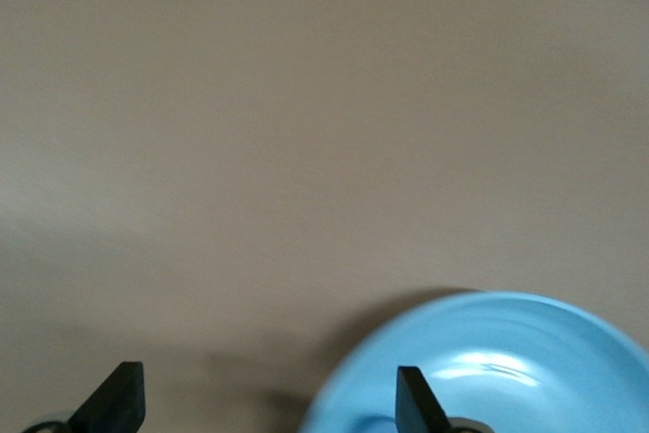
Please tell me the depth of the blue plate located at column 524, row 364 as seen from the camera.
Answer: ~8.8 in.
Align with the blue plate: left or right?
Answer: Right.
